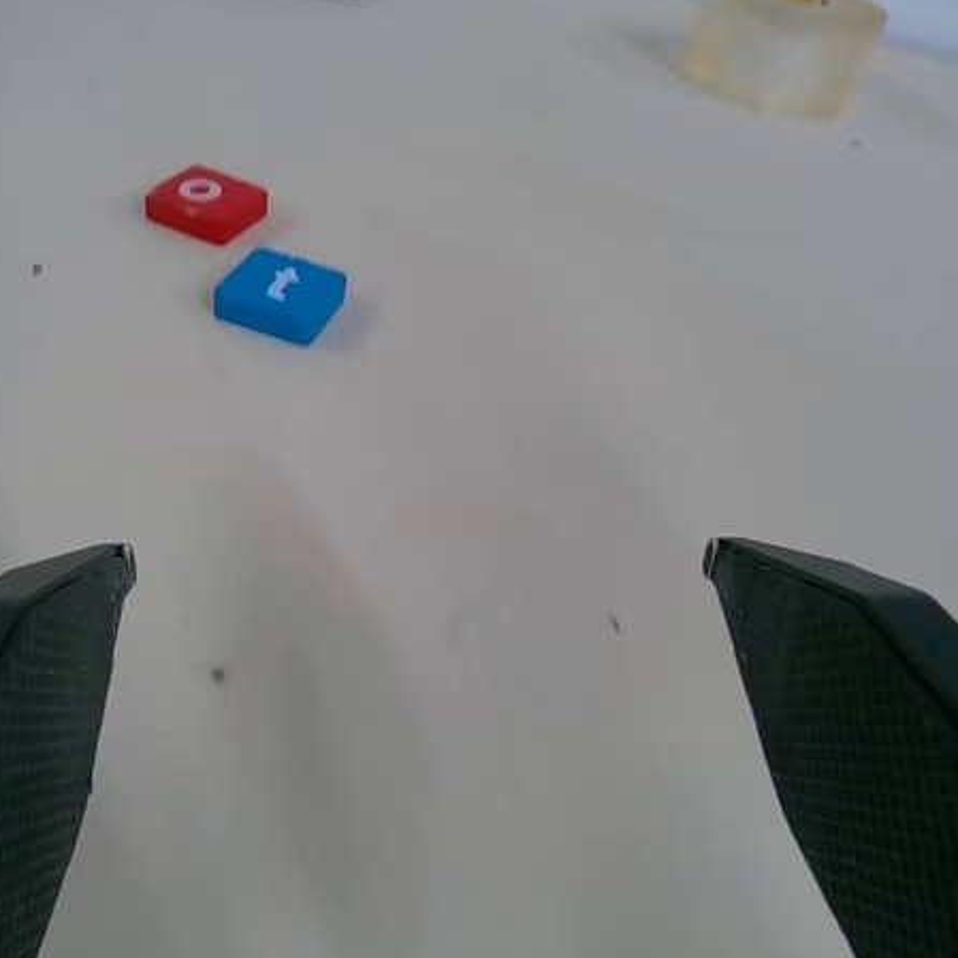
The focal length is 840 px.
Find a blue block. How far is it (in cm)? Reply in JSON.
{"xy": [278, 295], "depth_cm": 24.8}
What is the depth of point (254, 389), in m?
0.234
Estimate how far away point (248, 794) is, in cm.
14.8
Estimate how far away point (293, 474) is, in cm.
21.2
